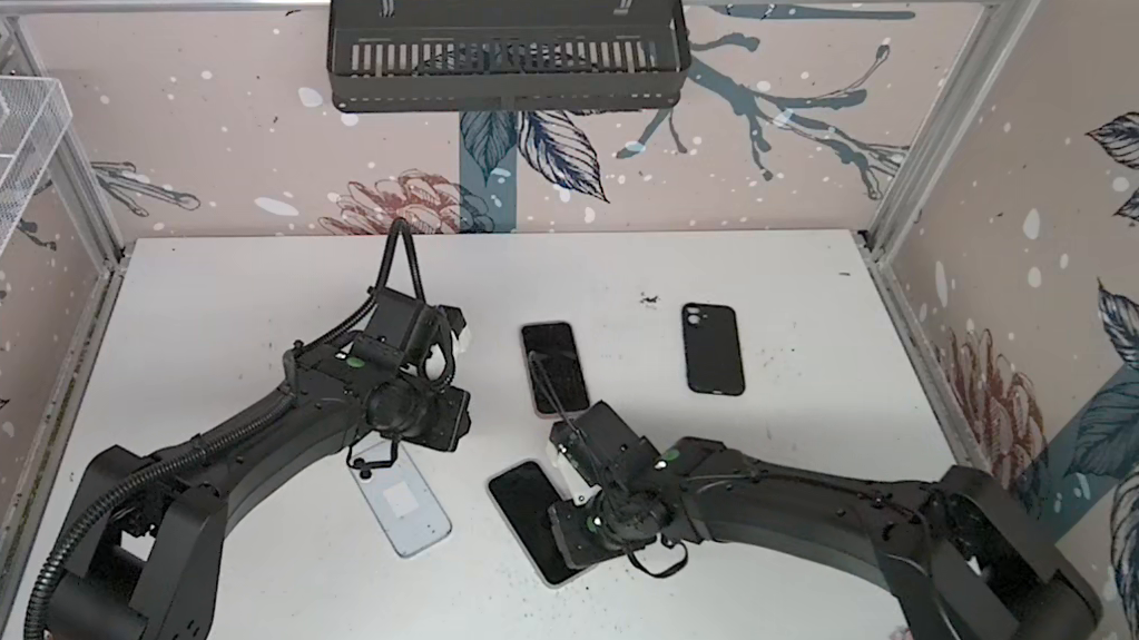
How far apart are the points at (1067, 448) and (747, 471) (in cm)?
51.4
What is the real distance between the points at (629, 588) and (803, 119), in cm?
67.5
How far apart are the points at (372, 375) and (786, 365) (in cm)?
65.9
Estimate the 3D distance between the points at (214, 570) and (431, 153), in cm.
76.7
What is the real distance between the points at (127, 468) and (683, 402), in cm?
75.2
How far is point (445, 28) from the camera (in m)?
0.95
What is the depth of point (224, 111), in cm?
110.8
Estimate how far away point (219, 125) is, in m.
1.13
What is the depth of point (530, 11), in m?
0.95
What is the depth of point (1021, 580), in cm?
49.3
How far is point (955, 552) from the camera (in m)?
0.52
